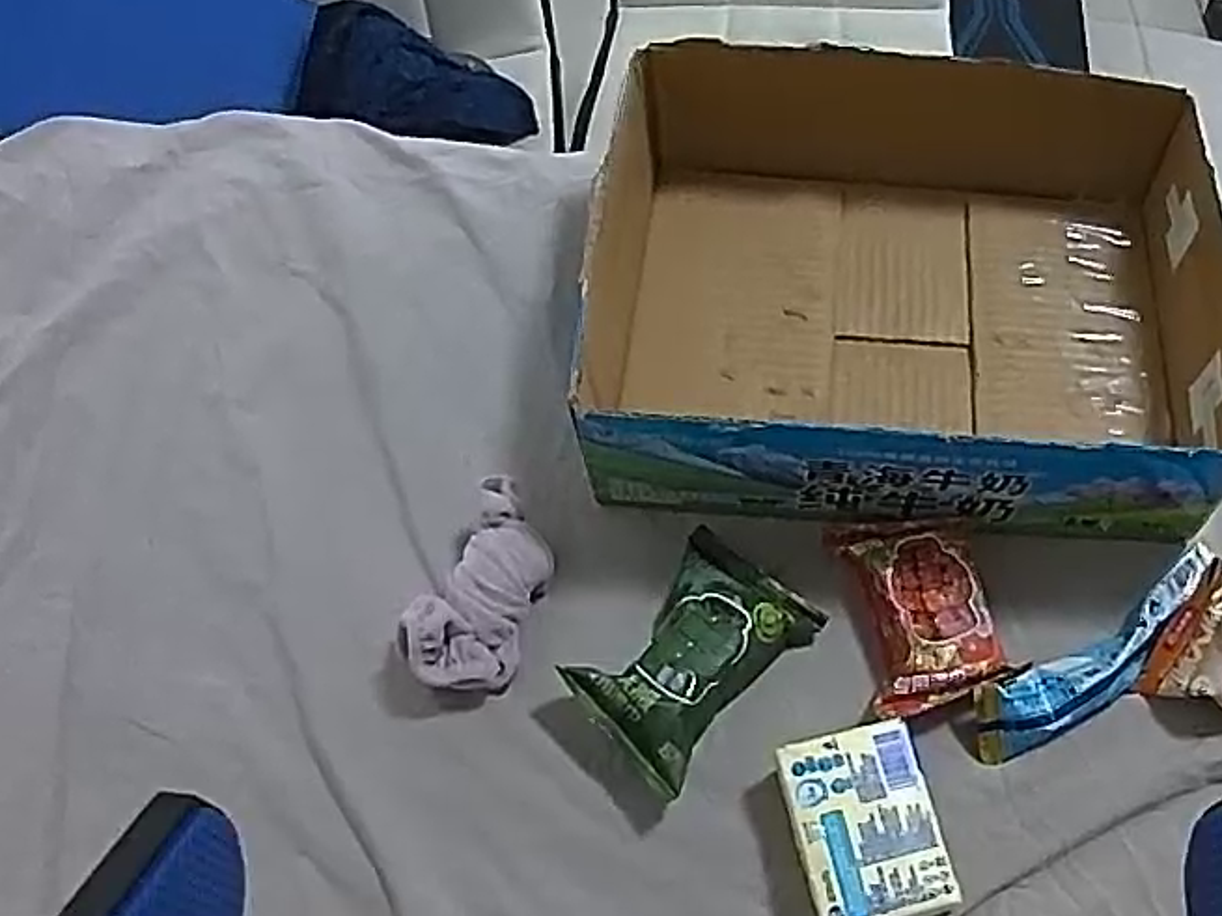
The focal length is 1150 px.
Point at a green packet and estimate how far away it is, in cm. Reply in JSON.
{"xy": [687, 663], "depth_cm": 53.9}
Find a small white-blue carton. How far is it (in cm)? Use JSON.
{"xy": [868, 831], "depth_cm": 49.0}
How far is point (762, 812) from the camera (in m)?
0.534
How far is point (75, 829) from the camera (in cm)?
52.2
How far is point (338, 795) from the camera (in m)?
0.537
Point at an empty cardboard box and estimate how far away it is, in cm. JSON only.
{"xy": [902, 299], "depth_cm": 67.9}
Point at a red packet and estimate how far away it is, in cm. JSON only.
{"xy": [920, 616], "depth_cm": 56.1}
